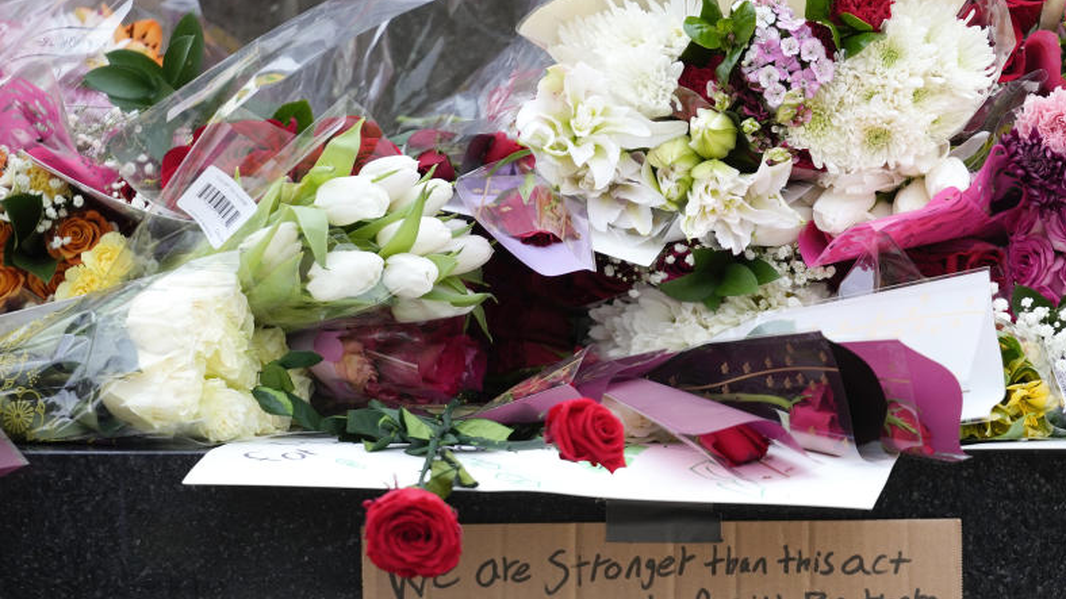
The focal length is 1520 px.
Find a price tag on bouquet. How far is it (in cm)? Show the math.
Position in the image: (217, 204)
Opposite edges: (196, 177), (237, 230)
Apparent size = √((237 − 196)² + (230 − 177)²) = 67 px
Actual size ≈ 4.8 cm
Depth = focal length × actual size ÷ apparent size = 1520 × 4.8 ÷ 67 = 108.9 cm
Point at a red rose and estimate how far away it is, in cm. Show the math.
Position in the image: (411, 533)
Opposite edges: (365, 510), (459, 556)
Apparent size = √((459 − 365)² + (556 − 510)²) = 105 px
Actual size ≈ 5.8 cm
Depth = focal length × actual size ÷ apparent size = 1520 × 5.8 ÷ 105 = 84.0 cm
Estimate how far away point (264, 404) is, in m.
1.054
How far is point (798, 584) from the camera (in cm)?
107.5
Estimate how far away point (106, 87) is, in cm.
119.2
